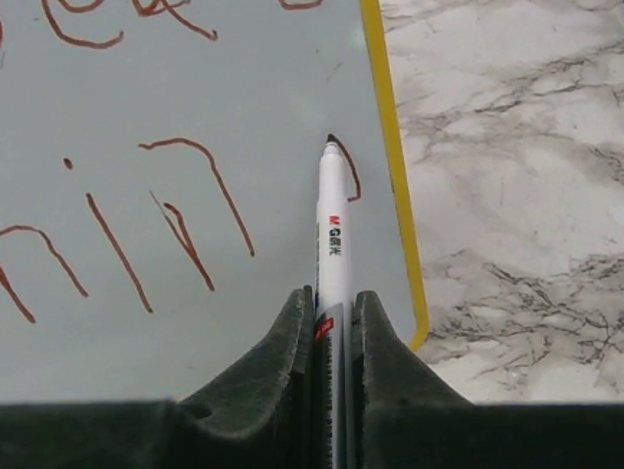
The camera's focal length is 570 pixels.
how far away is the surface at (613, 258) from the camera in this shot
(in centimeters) 29.7 centimeters.
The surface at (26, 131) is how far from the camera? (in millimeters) 178 millimeters.
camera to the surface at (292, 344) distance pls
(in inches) 4.2 inches.
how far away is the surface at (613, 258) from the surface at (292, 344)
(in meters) 0.256 meters.
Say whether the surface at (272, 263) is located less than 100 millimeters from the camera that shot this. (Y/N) N.
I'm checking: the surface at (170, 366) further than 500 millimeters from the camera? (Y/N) N.
